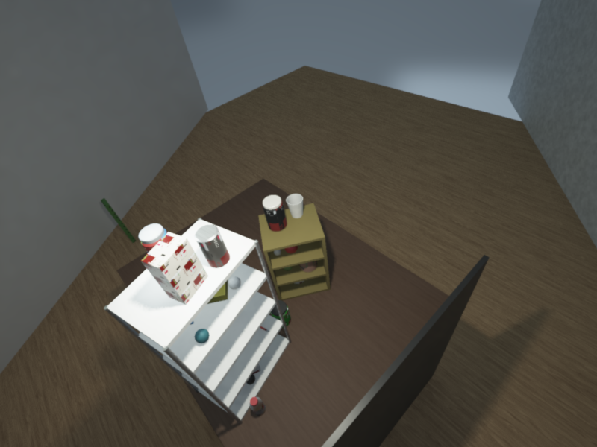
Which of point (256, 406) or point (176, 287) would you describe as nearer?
point (176, 287)

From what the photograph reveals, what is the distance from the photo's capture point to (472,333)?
233.0 cm

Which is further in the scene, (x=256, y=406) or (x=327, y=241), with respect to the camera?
(x=327, y=241)

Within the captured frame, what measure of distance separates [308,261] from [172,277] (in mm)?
764

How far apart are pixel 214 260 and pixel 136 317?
0.813ft

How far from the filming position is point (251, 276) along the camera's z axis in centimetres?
110.4

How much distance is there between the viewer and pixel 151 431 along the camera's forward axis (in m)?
2.15

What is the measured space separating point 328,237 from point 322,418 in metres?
0.95

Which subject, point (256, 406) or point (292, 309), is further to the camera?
point (292, 309)

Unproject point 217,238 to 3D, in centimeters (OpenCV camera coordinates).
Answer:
(-21.8, 4.1, 85.4)

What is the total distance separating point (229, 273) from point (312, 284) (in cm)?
82.8

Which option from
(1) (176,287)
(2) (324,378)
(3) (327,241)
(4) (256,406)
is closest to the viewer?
(1) (176,287)

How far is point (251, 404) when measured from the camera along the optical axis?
3.966 ft

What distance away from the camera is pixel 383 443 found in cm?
193.8

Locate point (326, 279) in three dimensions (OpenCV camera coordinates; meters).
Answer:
(0.141, 0.283, 1.597)

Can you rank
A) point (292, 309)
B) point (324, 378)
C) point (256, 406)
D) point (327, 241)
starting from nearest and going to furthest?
point (256, 406), point (324, 378), point (292, 309), point (327, 241)

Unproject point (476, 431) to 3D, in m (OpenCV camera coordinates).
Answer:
(1.076, 1.261, 1.920)

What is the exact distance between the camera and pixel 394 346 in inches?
55.29

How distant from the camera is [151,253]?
2.512 feet

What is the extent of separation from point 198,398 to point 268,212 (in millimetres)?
850

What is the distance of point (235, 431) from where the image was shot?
125.2 cm

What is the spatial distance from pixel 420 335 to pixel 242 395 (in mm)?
775

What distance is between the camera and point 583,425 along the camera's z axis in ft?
6.16
